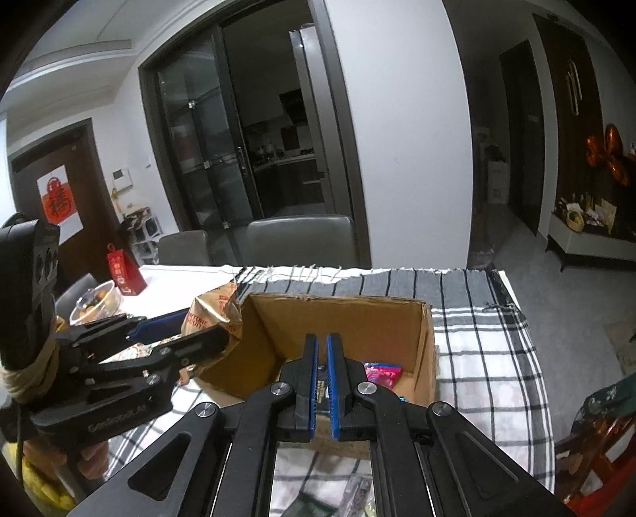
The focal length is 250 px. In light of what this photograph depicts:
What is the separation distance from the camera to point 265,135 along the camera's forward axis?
341.3cm

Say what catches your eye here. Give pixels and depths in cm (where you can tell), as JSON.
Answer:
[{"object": "glass bowl", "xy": [97, 300]}, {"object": "green packet", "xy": [306, 505]}, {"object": "pink packet", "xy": [382, 374], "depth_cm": 30.5}, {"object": "red bag", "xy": [125, 275], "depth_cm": 69.1}, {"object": "box", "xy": [421, 318]}, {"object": "checked tablecloth", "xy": [489, 350], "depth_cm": 32.2}]

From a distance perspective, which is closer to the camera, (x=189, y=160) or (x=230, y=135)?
(x=230, y=135)

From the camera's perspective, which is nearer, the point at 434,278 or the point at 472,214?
the point at 434,278

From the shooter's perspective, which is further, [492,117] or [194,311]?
[492,117]

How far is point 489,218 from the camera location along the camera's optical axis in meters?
2.255

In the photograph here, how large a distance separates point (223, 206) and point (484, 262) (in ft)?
6.209

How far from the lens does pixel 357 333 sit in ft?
0.994

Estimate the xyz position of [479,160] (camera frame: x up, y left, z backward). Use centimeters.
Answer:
(149.0, -208.4, -249.1)

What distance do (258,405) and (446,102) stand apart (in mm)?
1285

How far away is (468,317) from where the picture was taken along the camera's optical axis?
0.394 metres

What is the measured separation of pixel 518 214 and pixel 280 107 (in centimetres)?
348.9

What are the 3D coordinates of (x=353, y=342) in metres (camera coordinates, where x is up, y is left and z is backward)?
(-0.091, -0.042, -0.315)

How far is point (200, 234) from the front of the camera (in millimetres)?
804

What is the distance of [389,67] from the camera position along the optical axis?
813 millimetres

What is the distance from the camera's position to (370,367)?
1.044ft

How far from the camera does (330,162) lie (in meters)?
1.380

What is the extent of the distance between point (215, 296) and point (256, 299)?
0.162 m
